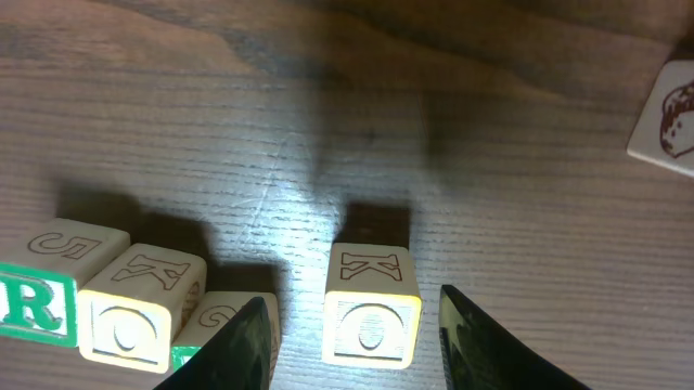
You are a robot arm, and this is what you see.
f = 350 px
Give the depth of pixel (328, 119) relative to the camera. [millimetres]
I'd say 119 millimetres.
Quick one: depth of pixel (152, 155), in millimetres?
Approximately 125 millimetres.
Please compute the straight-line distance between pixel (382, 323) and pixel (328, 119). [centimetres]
Roughly 6.8 centimetres.
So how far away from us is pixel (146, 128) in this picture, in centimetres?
12.1 centimetres, roughly.
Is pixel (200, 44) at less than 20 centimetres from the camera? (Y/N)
Y
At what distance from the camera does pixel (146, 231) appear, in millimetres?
Around 136 millimetres.
